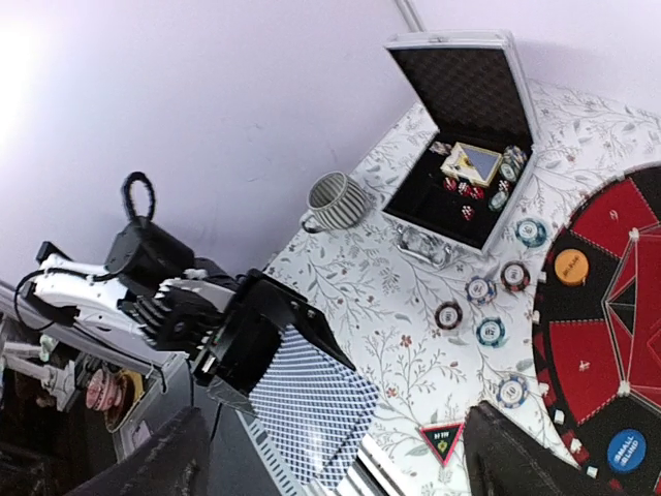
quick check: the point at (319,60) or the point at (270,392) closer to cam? The point at (270,392)
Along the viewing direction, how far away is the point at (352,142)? 30.8 inches
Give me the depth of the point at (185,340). 7.7 inches
